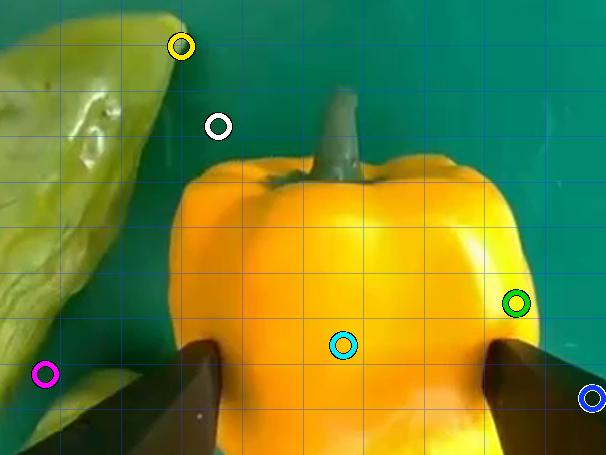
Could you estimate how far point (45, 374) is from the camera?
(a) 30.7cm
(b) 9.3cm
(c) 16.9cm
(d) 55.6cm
c
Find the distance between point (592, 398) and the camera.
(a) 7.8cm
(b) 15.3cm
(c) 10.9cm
a
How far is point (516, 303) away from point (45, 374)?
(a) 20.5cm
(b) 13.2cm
b
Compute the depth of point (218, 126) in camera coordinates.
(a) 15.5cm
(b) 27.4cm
a
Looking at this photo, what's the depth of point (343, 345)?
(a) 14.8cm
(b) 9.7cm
b
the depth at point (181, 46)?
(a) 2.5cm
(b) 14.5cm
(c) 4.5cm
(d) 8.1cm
b
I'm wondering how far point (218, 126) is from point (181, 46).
2.1cm.
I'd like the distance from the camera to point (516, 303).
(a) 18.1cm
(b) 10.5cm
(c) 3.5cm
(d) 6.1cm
b
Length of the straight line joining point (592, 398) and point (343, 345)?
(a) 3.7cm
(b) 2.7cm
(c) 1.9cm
a
